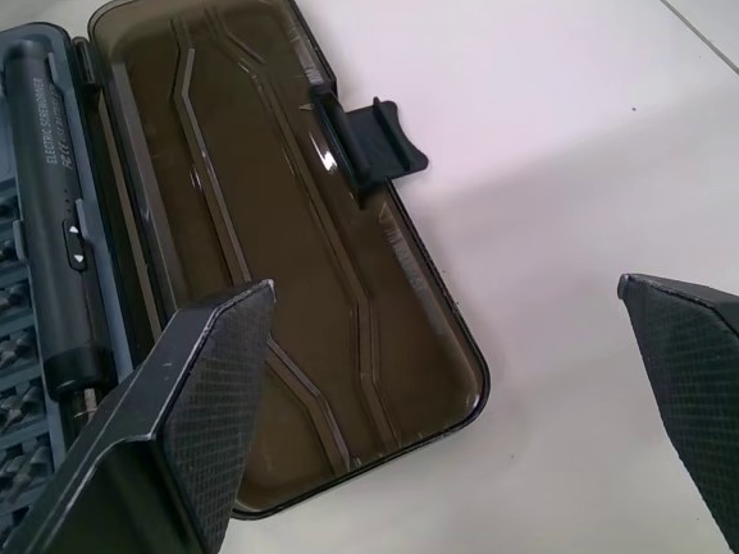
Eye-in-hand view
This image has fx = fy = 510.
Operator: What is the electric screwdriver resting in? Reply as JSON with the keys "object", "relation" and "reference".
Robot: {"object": "electric screwdriver", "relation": "in", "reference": "open case"}
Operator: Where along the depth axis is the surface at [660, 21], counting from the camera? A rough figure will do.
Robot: 227 mm.
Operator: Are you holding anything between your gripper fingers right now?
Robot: No, my fingers are spread apart and nothing is gripped between them.
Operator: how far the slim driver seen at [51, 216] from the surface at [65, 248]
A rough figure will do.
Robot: 13 mm.
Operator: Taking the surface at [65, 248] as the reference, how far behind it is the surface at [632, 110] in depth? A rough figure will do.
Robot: 44 mm.
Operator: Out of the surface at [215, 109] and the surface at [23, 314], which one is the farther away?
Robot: The surface at [215, 109].
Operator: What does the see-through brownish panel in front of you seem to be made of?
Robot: It seems to be made of tinted, translucent plastic.
